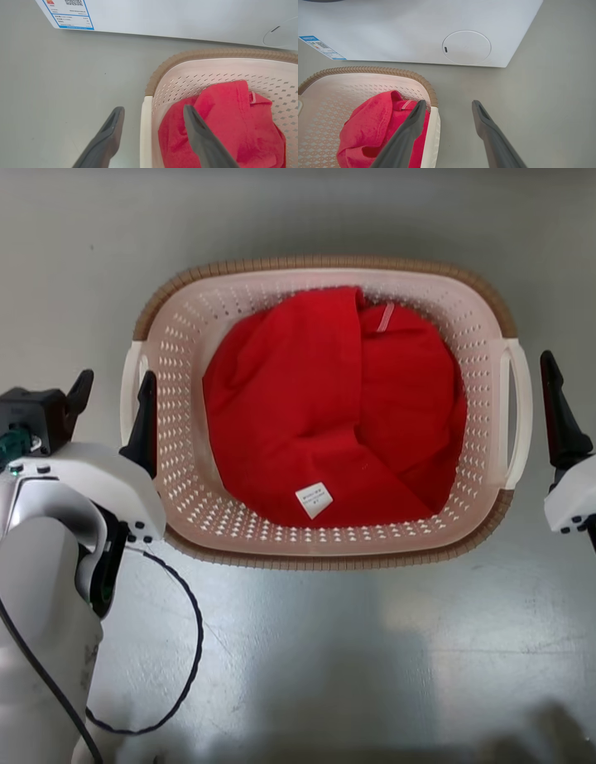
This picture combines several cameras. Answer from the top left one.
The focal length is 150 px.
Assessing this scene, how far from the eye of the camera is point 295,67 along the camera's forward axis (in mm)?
229

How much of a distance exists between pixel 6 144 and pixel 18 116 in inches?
2.22

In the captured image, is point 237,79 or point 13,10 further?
point 13,10

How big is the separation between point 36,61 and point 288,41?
0.59 m

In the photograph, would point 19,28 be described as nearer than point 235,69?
No

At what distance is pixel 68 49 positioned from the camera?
367 millimetres

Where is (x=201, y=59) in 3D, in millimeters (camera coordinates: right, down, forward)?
(76, -35, 217)

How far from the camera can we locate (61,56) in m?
0.36

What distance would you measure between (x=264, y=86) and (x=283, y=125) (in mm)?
81

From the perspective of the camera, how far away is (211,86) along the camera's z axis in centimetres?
25.5

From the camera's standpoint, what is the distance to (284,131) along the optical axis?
0.828 ft

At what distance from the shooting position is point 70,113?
31.5cm

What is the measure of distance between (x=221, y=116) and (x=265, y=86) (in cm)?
11.6

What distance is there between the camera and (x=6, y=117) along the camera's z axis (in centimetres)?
30.5

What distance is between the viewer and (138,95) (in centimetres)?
33.4

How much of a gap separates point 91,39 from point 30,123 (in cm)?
22.8

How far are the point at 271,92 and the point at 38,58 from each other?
1.634ft

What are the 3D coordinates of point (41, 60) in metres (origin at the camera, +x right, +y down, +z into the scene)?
(-0.247, -0.055, 0.354)

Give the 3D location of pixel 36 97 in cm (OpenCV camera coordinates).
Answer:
(-24.0, 2.9, 32.3)

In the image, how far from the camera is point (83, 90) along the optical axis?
1.097ft

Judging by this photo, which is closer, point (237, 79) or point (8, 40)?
point (237, 79)
